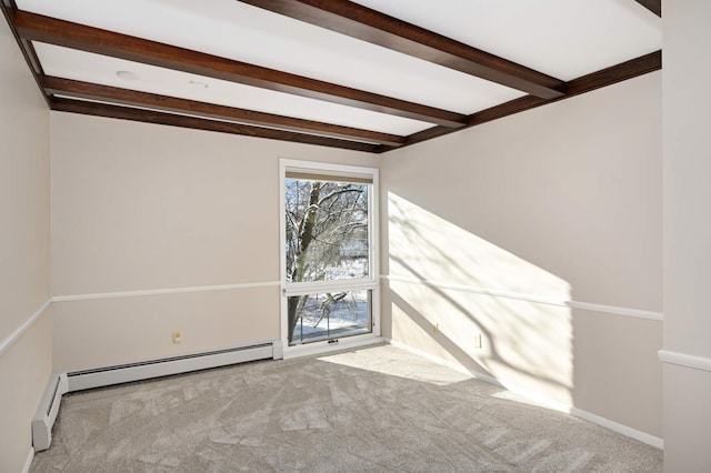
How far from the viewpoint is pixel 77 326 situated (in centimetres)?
349

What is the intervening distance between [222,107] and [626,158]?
3.20 meters

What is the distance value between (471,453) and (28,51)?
3655mm

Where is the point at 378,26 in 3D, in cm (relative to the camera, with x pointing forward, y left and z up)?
(201, -11, 106)

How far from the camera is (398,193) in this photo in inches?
189

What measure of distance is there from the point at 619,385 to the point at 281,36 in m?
3.15

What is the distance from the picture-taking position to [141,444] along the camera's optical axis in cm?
262

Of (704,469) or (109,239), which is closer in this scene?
(704,469)

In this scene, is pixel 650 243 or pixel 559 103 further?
pixel 559 103

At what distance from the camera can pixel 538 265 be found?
10.7 ft

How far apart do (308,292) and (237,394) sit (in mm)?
1525

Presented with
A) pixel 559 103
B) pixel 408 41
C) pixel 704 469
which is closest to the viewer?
pixel 704 469

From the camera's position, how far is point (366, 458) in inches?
96.6

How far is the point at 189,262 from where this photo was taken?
398cm

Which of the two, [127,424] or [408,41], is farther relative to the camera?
[127,424]

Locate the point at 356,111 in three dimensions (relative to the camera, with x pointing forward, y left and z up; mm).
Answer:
(3721, -5, 1166)

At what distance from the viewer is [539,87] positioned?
286 cm

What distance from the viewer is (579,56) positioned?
8.42ft

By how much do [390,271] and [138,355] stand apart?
9.35ft

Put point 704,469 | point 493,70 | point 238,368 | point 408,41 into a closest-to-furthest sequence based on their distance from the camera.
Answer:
point 704,469, point 408,41, point 493,70, point 238,368

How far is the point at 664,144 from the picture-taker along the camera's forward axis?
5.58ft

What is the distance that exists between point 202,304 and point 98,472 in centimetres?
185

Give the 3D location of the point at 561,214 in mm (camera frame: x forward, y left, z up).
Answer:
(3082, -1592, 167)
